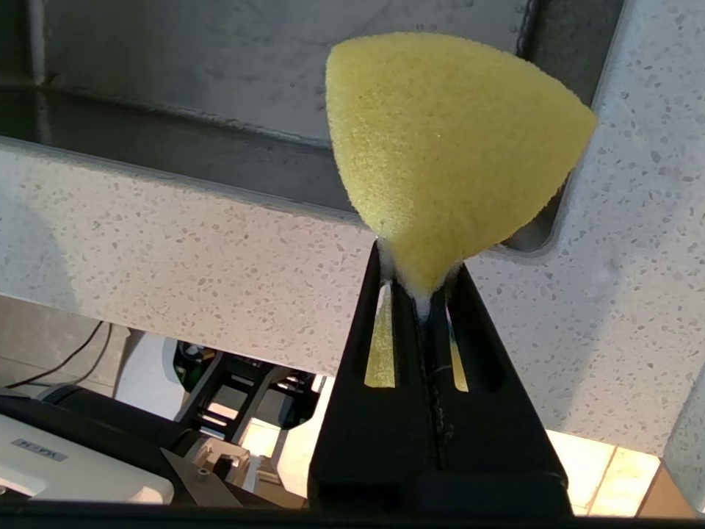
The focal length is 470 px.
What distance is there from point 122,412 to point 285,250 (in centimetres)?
34.2

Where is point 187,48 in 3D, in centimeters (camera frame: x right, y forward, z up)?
(-15.6, 45.0, 20.3)

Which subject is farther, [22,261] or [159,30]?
[159,30]

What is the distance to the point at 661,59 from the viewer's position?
22.4cm

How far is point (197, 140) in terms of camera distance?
1.319ft

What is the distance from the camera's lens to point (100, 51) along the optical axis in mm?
473

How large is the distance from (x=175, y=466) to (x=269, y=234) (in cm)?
26.2

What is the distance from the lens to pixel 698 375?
262mm

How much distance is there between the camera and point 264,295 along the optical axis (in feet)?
0.961

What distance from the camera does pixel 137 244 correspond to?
297mm

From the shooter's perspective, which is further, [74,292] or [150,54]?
[150,54]

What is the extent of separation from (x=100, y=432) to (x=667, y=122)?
0.495m

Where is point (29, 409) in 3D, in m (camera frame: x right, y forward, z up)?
(-0.294, 0.436, -0.133)

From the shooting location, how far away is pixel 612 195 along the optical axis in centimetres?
24.4

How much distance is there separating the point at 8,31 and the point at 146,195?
0.322m

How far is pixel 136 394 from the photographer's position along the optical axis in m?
1.129

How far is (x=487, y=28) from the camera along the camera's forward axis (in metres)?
0.395

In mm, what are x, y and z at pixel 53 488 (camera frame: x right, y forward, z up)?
(-224, 356, -167)

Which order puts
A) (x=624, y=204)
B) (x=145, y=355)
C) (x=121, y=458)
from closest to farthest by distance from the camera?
(x=624, y=204)
(x=121, y=458)
(x=145, y=355)

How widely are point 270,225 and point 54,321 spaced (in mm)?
1474

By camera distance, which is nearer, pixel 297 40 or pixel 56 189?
pixel 56 189

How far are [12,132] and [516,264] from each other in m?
0.331

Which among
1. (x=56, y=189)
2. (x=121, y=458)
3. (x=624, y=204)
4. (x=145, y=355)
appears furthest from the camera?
(x=145, y=355)
